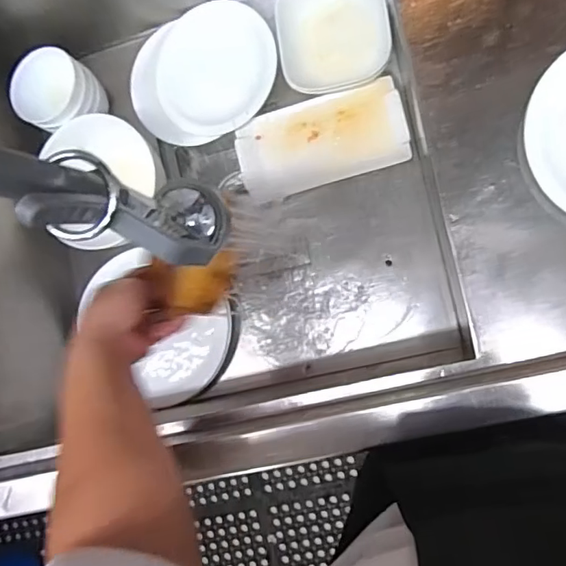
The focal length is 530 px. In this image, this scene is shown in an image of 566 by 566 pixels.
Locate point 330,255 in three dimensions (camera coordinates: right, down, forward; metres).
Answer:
(0.069, -0.037, 0.738)

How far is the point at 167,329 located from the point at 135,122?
37.1cm

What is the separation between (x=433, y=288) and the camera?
0.696 meters

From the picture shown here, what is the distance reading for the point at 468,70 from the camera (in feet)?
1.716

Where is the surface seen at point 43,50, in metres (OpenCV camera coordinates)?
(-0.320, -0.315, 0.763)

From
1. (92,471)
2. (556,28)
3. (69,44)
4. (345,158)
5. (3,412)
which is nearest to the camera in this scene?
(92,471)

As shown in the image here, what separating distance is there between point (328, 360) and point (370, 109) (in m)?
0.347

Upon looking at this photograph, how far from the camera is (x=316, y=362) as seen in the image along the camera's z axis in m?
0.733

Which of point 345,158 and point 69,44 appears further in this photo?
point 69,44

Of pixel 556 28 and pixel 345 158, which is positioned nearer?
pixel 556 28

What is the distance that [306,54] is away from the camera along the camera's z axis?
2.370 feet

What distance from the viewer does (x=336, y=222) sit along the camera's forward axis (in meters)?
0.735

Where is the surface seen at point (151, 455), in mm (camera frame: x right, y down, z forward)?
(-103, 137, 426)

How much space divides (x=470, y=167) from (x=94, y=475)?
43.3cm

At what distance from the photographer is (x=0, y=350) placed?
0.674 meters

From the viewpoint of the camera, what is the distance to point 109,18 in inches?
31.83

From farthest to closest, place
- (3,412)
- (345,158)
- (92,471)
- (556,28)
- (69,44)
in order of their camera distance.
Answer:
(69,44)
(345,158)
(3,412)
(556,28)
(92,471)

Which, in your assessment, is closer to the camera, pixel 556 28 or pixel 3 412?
pixel 556 28

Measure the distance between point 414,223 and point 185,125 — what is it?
0.357 m

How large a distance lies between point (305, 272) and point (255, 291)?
0.077 metres

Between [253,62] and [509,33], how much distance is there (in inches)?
13.89

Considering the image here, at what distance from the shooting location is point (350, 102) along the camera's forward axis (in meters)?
0.721

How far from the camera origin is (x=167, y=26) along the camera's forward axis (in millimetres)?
785
